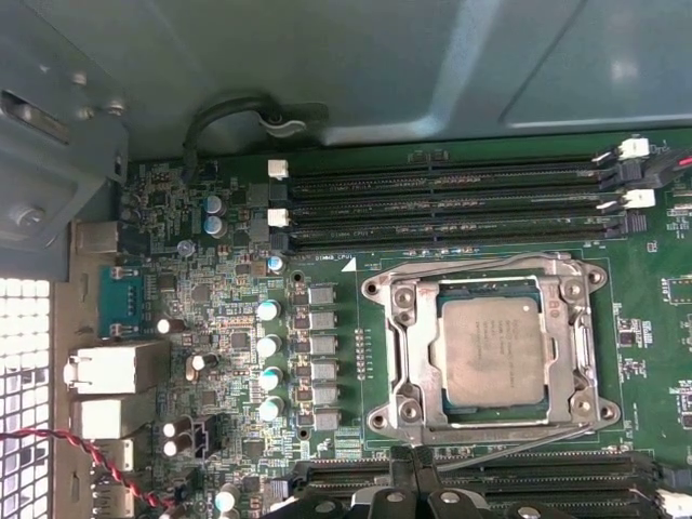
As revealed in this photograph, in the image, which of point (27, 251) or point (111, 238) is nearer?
point (27, 251)

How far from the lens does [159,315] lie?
0.618ft

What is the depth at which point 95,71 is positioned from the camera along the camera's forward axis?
0.405 ft

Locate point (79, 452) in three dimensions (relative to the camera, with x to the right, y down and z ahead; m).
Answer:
(-0.101, 0.071, 0.160)

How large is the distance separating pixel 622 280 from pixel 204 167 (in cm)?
18.8

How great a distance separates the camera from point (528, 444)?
0.174m

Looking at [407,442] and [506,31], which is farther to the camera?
[407,442]

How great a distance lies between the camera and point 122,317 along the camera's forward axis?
0.183 metres

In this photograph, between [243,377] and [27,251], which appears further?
[243,377]

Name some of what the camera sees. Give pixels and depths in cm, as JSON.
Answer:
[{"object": "green motherboard", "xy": [649, 368], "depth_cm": 17.6}]

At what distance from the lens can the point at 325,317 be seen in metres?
0.178

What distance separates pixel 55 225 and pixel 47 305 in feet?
0.105

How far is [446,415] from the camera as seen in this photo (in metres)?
0.171

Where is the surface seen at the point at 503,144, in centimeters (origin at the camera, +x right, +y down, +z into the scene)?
(6.9, -5.3, 18.6)

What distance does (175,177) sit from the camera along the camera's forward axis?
0.194 m

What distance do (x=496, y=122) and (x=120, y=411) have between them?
18.6cm

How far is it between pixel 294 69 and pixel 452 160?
82 mm

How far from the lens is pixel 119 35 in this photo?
11.2 centimetres
